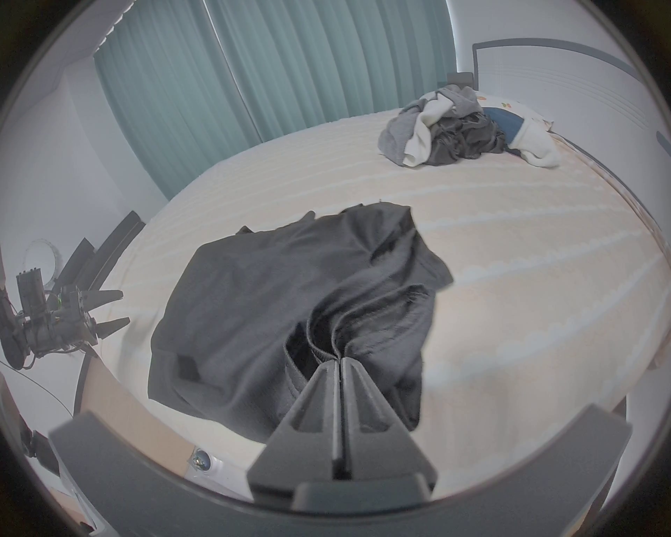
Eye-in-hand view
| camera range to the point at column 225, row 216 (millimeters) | 360 |
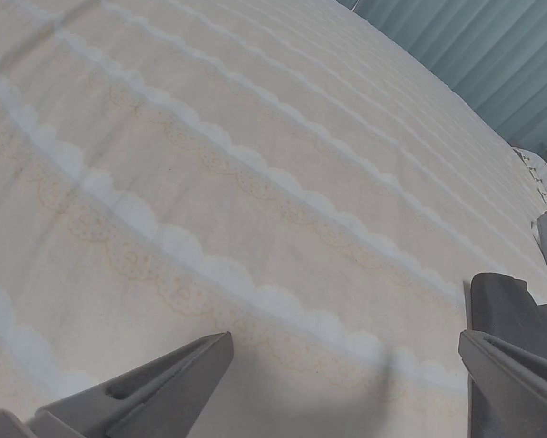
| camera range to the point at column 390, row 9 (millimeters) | 1029 |
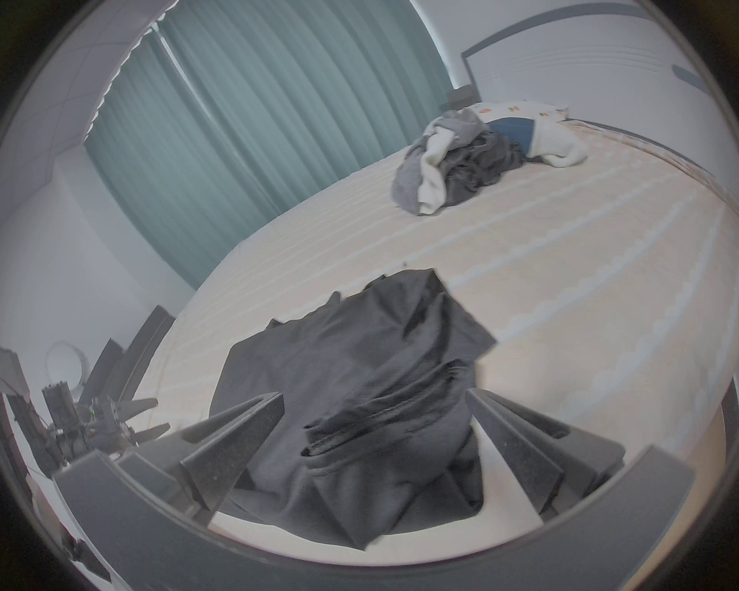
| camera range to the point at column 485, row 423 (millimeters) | 71 |
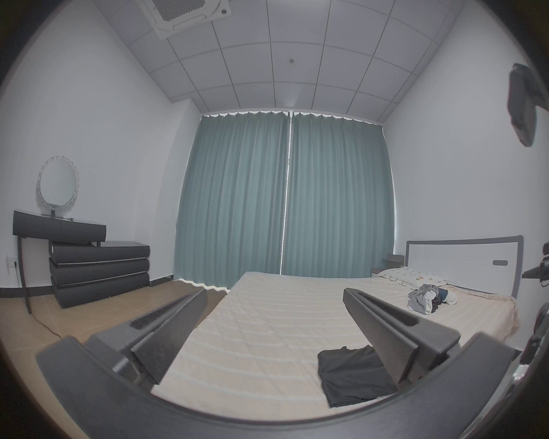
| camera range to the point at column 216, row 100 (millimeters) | 1936 |
